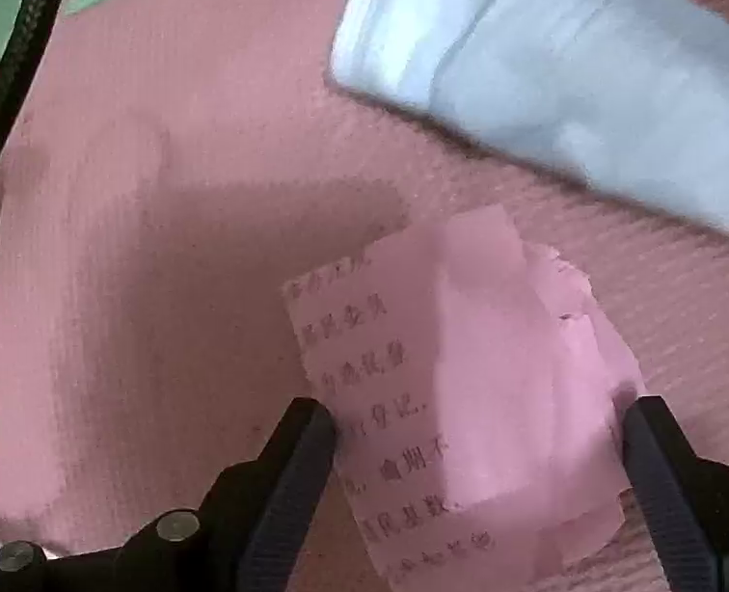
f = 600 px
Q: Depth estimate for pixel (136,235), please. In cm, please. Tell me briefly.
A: Approximately 14.6 cm.
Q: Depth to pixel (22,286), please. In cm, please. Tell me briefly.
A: 15.5 cm.
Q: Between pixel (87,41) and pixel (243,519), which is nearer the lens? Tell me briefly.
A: Pixel (243,519).
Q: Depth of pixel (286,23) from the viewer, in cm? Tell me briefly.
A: I'd say 14.8 cm.
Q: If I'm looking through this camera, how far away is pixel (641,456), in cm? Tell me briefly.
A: It's roughly 9.6 cm from the lens.
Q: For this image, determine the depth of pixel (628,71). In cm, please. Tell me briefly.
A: I'd estimate 10.7 cm.
